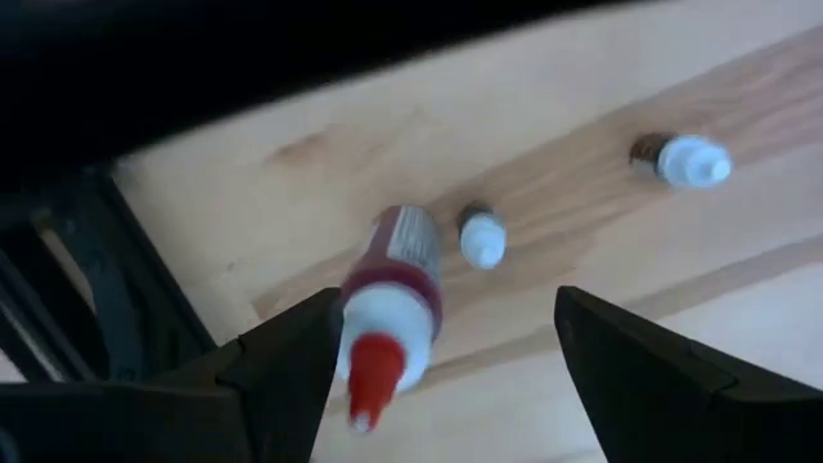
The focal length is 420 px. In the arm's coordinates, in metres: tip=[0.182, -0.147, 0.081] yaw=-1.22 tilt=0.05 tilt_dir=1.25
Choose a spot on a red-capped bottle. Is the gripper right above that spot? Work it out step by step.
Red-capped bottle: pixel (390, 297)
Spot straight below the gripper: (444, 212)
Error right in the image ~ -0.018 m
Error up in the image ~ -0.002 m
Image right, in the arm's axes = (cos(yaw), sin(yaw)) = (cos(-1.22), sin(-1.22)) = (0.344, -0.939)
Image up, in the arm's axes = (-sin(yaw), cos(yaw)) = (0.939, 0.344)
Move = error right * image right + error up * image up = -0.018 * (0.344, -0.939) + (-0.002) * (0.939, 0.344) = (-0.008, 0.016) m
New position = tip + move = (0.182, -0.147) + (-0.008, 0.016) = (0.174, -0.131) m
Length of the move = sqrt((-0.008)**2 + 0.016**2) = 0.018 m
Lined up (within 0.02 m)? 0.018 < 0.02, so yes
